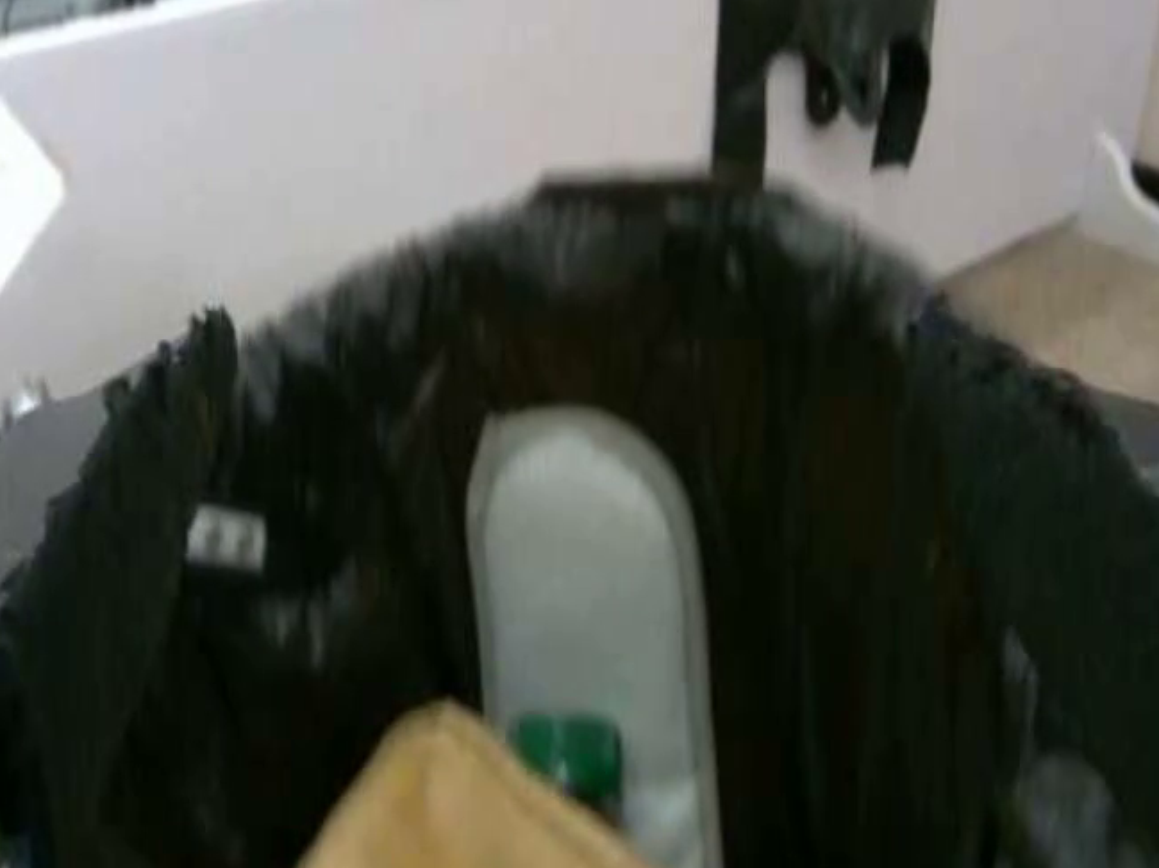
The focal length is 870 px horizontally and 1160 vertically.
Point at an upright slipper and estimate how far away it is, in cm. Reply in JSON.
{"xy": [579, 568], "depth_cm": 28.0}
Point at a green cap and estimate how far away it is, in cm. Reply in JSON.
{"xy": [568, 752], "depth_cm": 27.0}
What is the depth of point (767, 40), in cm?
82.7
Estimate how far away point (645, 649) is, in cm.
27.8
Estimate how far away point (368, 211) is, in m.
0.71
